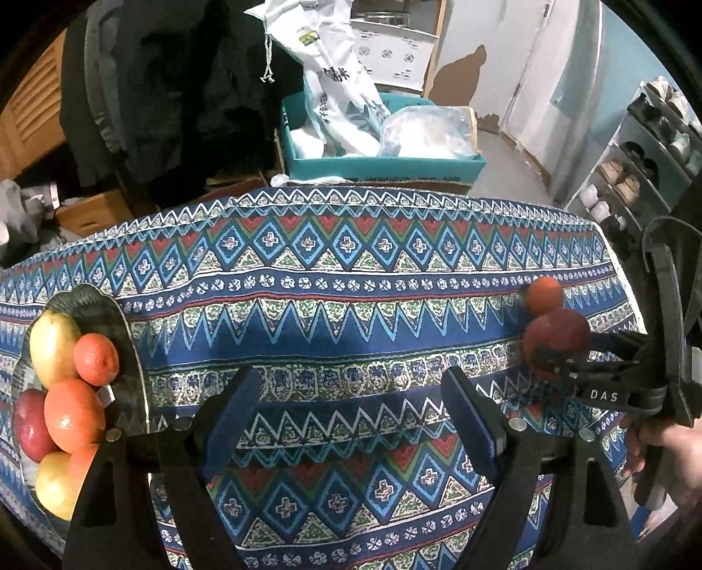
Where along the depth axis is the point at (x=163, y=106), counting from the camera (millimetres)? The point at (x=163, y=106) sits about 272 millimetres away.
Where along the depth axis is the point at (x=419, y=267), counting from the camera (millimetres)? The point at (x=419, y=267) sits about 250 millimetres away.
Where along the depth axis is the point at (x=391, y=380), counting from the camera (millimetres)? The point at (x=391, y=380) sits about 194 millimetres away.
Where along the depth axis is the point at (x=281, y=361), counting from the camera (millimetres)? The point at (x=281, y=361) sits about 175 millimetres away.
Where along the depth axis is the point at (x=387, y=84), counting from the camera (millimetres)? The point at (x=387, y=84) sits about 490 millimetres away.
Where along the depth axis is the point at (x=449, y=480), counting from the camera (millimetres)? The point at (x=449, y=480) sits about 158 millimetres away.
